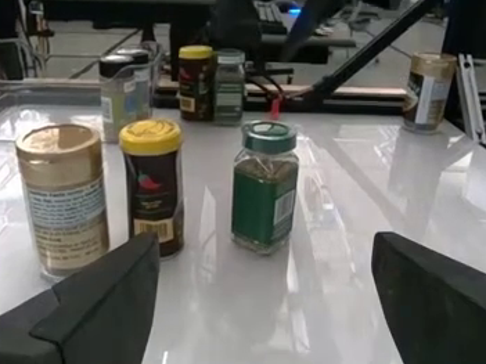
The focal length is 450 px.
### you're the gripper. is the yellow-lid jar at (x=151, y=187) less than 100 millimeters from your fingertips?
no

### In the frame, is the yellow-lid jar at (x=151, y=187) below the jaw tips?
no

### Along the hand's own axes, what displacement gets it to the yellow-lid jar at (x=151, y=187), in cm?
6.9 centimeters left / 7.5 centimeters down / 22.7 centimeters forward

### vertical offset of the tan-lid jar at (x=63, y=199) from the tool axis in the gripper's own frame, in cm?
7.0 centimeters down

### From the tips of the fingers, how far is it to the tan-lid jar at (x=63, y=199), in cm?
23.9 centimeters

